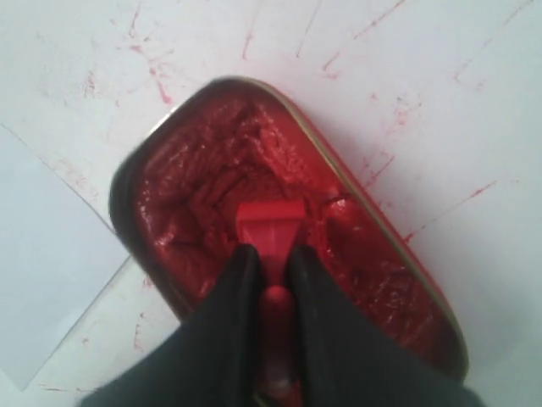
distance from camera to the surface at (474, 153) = 0.141 m
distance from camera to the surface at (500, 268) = 0.144 m
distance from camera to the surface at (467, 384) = 0.153 m
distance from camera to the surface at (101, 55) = 0.170 m
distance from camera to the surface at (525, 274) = 0.143 m
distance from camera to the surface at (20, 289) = 0.200 m
